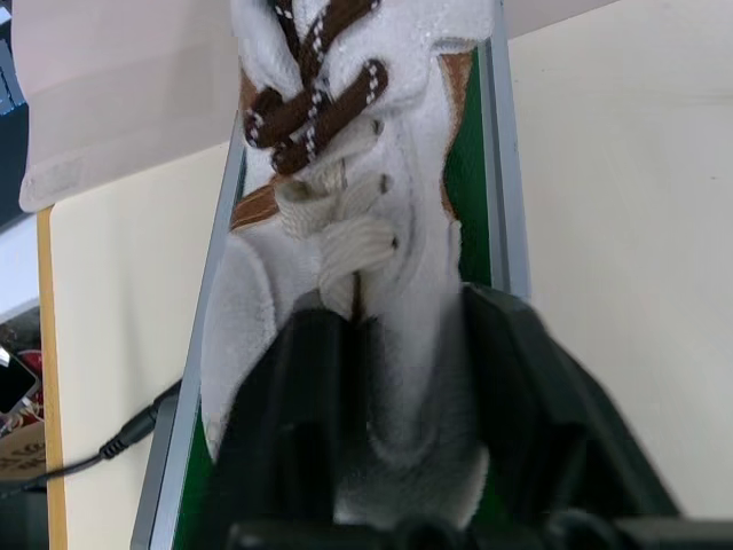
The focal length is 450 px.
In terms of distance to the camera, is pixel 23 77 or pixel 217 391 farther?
pixel 23 77

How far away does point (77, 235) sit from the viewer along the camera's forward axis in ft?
0.763

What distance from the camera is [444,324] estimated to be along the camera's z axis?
8.4cm

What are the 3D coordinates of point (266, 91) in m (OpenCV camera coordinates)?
(-0.021, -0.040, 0.094)

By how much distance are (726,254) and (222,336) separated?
0.196m

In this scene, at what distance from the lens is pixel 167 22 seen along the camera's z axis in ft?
0.915

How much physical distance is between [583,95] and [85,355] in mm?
268

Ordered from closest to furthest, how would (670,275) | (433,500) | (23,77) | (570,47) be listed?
(433,500), (670,275), (570,47), (23,77)

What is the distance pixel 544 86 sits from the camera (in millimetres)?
220

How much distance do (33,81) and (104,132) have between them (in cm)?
7.7

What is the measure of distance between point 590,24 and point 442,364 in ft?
0.780

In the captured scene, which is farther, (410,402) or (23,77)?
(23,77)

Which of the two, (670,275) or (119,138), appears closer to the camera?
(670,275)

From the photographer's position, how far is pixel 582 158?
203 mm

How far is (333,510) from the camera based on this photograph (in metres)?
0.067

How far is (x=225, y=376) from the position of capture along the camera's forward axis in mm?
94

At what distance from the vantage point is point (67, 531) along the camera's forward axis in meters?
0.188

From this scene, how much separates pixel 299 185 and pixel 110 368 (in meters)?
0.160

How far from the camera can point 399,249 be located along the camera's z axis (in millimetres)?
85

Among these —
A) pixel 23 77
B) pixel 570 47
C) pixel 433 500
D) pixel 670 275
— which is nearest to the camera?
pixel 433 500

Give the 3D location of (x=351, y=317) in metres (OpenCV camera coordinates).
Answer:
(-0.003, 0.007, 0.083)

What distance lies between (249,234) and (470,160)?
6.4 centimetres

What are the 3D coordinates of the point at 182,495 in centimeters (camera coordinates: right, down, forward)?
(-4.1, 4.9, 10.0)
